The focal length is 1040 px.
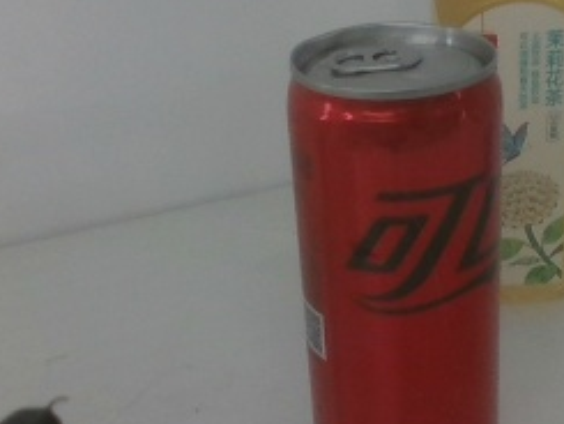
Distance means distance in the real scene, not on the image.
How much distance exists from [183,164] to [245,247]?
7.4 cm

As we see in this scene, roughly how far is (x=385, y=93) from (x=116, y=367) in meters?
0.21

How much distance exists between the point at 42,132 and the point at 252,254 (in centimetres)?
12.2

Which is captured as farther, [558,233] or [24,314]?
[24,314]

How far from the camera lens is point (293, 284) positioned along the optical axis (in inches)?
18.19

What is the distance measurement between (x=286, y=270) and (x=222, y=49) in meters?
0.13

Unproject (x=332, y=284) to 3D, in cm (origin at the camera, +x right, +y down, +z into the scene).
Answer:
(1.3, 1.9, 27.6)

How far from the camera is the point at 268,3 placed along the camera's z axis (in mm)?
524

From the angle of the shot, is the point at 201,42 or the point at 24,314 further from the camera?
the point at 201,42

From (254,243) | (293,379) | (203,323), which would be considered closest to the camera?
(293,379)

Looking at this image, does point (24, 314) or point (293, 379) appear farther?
point (24, 314)

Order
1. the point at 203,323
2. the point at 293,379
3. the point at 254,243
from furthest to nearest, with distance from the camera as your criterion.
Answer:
the point at 254,243 > the point at 203,323 > the point at 293,379

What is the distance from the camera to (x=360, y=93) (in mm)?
250

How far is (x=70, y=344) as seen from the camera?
1.438 ft

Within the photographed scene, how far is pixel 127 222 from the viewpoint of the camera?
53.8cm

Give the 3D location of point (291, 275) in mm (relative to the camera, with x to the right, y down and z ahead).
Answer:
(4, 29, 471)

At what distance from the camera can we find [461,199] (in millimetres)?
261

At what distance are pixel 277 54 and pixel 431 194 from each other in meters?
0.29

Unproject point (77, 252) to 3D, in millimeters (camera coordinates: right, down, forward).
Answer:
(-98, 19, 511)

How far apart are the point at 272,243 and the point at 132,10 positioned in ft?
0.43

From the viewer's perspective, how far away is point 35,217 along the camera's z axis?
1.770 ft

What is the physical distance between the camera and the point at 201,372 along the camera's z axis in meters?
0.41

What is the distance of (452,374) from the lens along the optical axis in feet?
0.94
